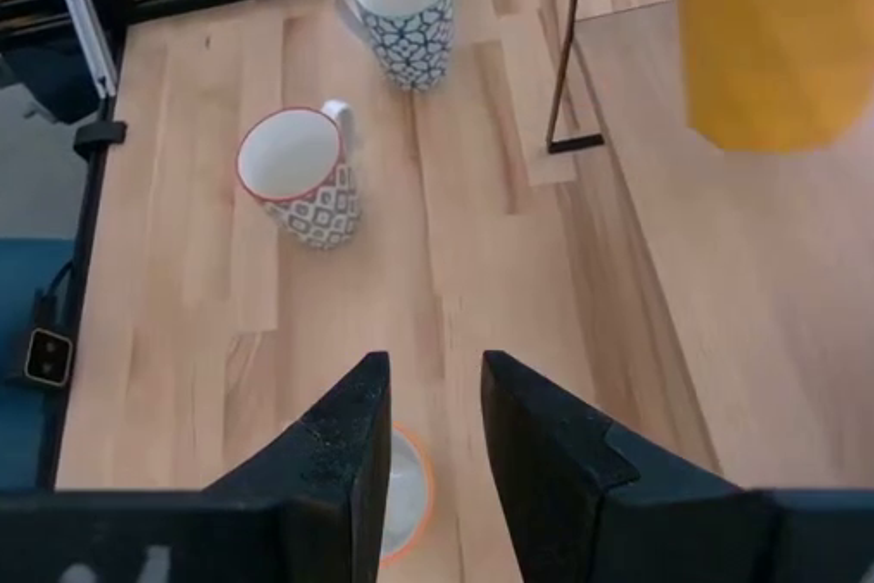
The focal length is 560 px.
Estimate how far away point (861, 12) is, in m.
0.197
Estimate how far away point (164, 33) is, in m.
0.660
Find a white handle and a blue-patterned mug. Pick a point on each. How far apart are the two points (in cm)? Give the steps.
White handle: at (355, 19), depth ≈ 50.3 cm
Blue-patterned mug: at (395, 4), depth ≈ 49.9 cm
Gap across the image ≈ 3.8 cm
Depth gap = 50.3 - 49.9 = 0.4 cm
Straight-line distance = sqrt(gap across the image^2 + depth gap^2) = sqrt(3.8^2 + 0.4^2) = 3.8 cm
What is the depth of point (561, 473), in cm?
6.9
